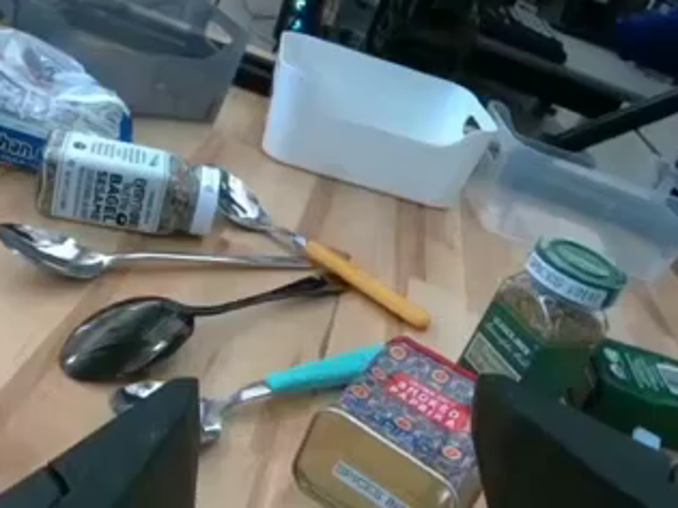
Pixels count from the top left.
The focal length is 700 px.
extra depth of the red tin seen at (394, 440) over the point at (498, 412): 18.0 cm
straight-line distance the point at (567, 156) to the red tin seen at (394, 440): 53.5 cm
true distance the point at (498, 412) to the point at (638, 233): 59.0 cm
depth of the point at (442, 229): 59.9 cm
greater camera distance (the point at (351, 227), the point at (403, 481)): The point at (351, 227)
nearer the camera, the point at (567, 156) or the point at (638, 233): The point at (638, 233)
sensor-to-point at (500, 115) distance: 68.1 cm
